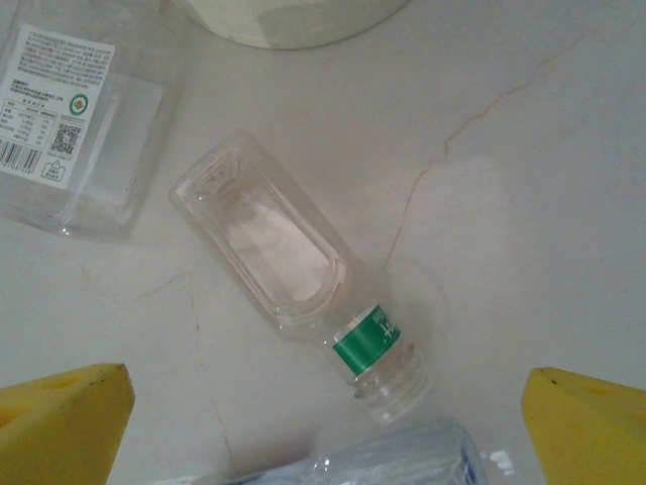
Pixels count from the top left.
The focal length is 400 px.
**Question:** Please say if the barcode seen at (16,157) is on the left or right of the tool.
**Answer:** Left

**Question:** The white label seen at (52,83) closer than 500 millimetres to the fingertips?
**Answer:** Yes

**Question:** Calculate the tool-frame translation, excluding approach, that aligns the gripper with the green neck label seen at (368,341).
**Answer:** 21 millimetres to the right and 56 millimetres down

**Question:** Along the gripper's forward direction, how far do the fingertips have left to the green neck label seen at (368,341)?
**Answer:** 81 millimetres

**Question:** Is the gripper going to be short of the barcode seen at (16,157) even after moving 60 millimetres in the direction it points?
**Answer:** Yes

